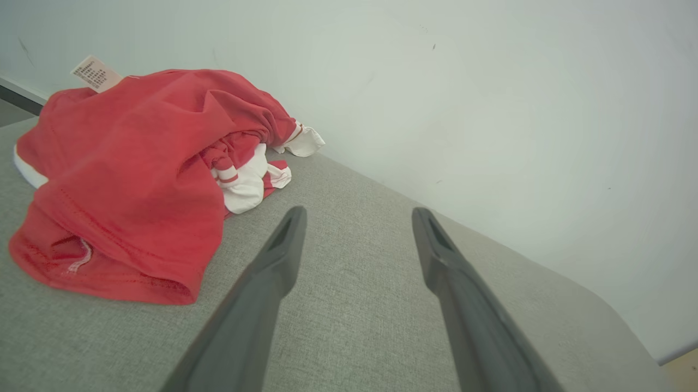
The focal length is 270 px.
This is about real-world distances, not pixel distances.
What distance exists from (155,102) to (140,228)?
97 mm

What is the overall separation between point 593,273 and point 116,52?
1.426 m

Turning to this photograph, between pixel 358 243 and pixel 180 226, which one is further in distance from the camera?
pixel 358 243

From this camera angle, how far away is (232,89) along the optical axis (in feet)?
0.937

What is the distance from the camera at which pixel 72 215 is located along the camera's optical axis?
16.4cm

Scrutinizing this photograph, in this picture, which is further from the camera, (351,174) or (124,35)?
(124,35)

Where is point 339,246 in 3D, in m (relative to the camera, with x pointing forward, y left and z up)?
(0.289, 0.013, -0.043)

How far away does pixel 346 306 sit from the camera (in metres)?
0.236

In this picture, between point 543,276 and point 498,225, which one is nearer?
point 543,276

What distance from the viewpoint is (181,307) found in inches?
7.11

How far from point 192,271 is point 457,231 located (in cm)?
42.3

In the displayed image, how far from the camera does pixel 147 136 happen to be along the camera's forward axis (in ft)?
0.607

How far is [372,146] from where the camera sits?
0.648m

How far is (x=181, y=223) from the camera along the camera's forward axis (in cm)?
19.2

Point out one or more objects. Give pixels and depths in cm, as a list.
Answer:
- garment (131, 173): 17.3 cm

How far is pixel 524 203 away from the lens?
0.690 m

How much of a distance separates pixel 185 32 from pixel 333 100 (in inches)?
13.81

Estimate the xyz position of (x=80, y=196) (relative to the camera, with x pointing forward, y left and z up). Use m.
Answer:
(0.168, 0.182, 0.007)
